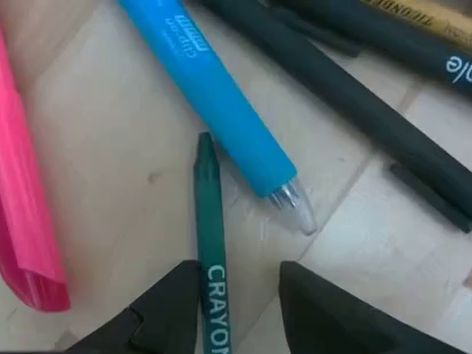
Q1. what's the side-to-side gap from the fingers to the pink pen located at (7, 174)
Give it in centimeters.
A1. It's 6.0 cm to the left.

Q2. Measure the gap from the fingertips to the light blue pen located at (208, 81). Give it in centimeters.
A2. 5.4 cm from the fingertips.

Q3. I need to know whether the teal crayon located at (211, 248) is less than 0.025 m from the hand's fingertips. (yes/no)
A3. yes

